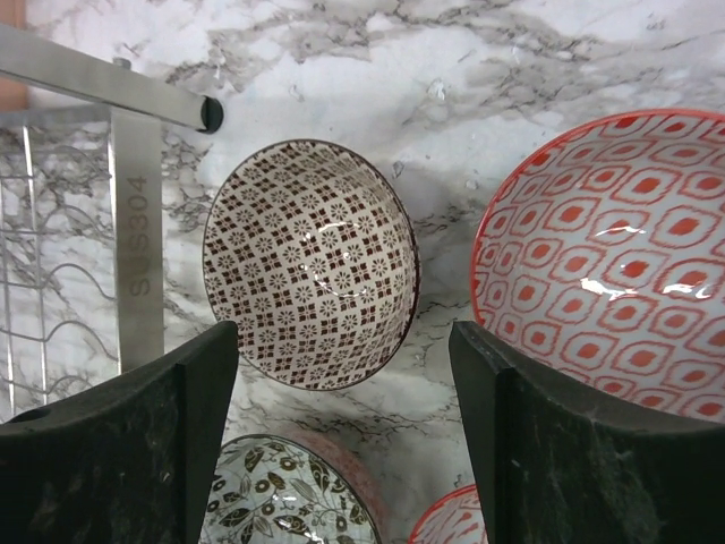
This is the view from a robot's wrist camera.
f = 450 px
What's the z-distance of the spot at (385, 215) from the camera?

Roughly 23.0 cm from the viewpoint.

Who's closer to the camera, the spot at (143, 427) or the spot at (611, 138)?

The spot at (143, 427), by the look of it.

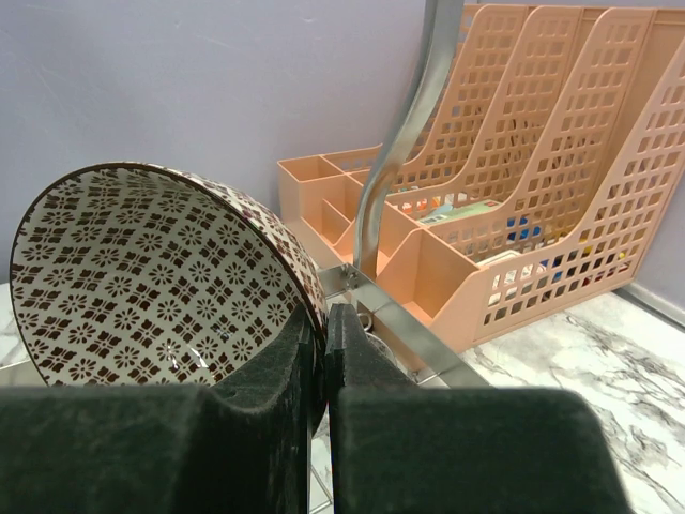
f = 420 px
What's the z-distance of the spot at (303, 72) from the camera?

Roughly 55.4 cm from the viewpoint.

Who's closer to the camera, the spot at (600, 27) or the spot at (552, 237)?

The spot at (600, 27), by the look of it.

